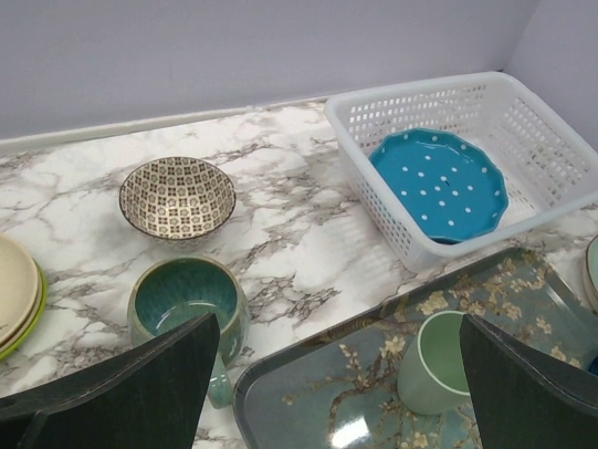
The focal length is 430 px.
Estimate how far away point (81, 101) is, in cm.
53.5
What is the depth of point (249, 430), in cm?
39.8
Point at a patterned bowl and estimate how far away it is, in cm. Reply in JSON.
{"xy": [178, 198], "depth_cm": 50.6}
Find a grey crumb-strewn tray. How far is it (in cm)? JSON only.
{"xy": [333, 439], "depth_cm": 41.1}
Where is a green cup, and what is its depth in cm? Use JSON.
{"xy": [433, 387], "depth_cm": 36.3}
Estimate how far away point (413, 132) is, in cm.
62.4
